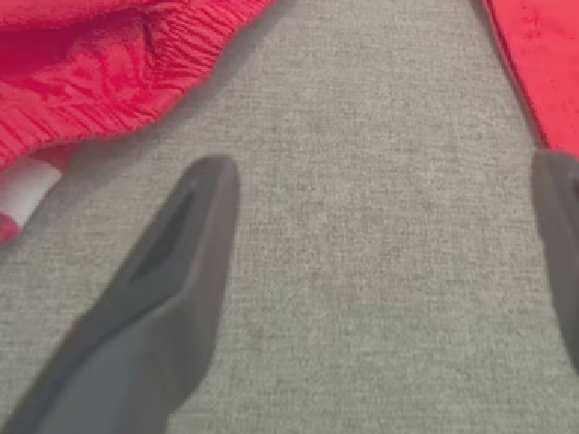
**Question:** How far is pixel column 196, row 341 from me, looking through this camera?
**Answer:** ~8.9cm

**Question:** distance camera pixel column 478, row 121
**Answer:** ~23.1cm

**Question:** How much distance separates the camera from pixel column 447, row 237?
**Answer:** ~20.9cm

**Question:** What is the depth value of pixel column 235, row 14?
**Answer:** ~22.9cm

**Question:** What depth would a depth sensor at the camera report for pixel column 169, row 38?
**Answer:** ~22.5cm

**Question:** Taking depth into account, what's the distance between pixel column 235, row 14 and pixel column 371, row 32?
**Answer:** ~5.2cm

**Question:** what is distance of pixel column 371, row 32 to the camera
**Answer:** ~25.5cm

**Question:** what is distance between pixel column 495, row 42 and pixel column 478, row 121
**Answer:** ~4.0cm

